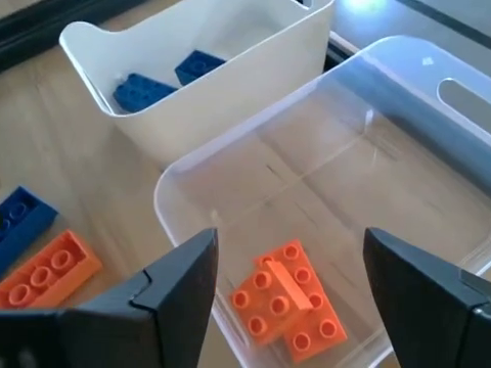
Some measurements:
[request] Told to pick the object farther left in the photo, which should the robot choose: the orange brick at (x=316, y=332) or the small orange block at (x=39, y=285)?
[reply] the small orange block
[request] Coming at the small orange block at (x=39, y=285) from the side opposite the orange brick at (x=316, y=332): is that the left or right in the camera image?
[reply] left
